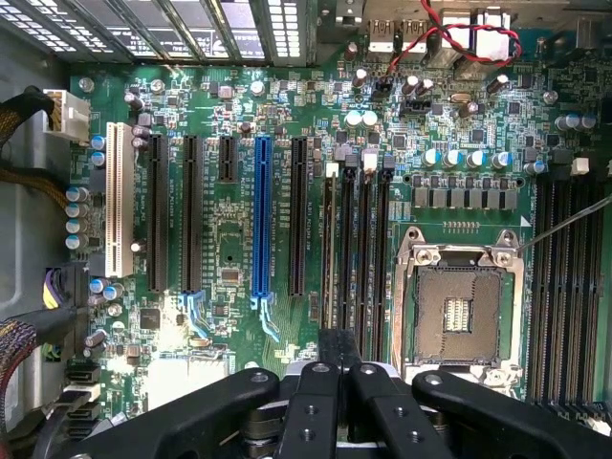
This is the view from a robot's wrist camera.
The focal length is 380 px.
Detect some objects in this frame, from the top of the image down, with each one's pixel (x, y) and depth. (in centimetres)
- silver capacitor: [360, 76], 20.4 cm
- silver capacitor: [130, 98], 20.5 cm
- silver capacitor: [569, 121], 20.8 cm
- black PCIe slot: [228, 146], 21.0 cm
- white PCI slot: [120, 150], 20.3 cm
- black PCIe slot: [193, 153], 20.8 cm
- black PCIe slot: [299, 156], 20.9 cm
- silver capacitor: [499, 161], 20.9 cm
- black PCIe slot: [348, 172], 20.6 cm
- black PCIe slot: [385, 176], 20.7 cm
- black PCIe slot: [365, 181], 21.1 cm
- black PCIe slot: [158, 192], 20.8 cm
- silver capacitor: [74, 194], 21.0 cm
- green motherboard: [273, 207], 21.9 cm
- silver capacitor: [73, 209], 21.0 cm
- black PCIe slot: [329, 216], 21.6 cm
- silver capacitor: [77, 225], 21.1 cm
- blue PCIe slot: [261, 300], 20.7 cm
- silver capacitor: [98, 337], 21.6 cm
- silver capacitor: [96, 352], 21.9 cm

